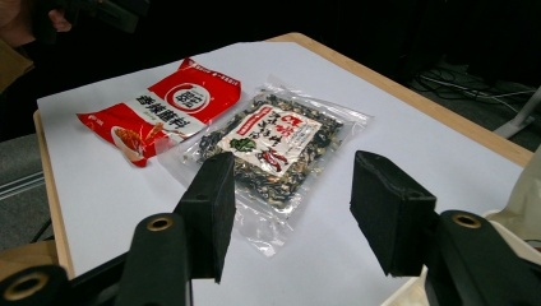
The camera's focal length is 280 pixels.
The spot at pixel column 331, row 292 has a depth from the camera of 25 cm.
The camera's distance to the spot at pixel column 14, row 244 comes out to 98 cm.
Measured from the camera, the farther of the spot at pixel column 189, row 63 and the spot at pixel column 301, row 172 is the spot at pixel column 189, row 63.
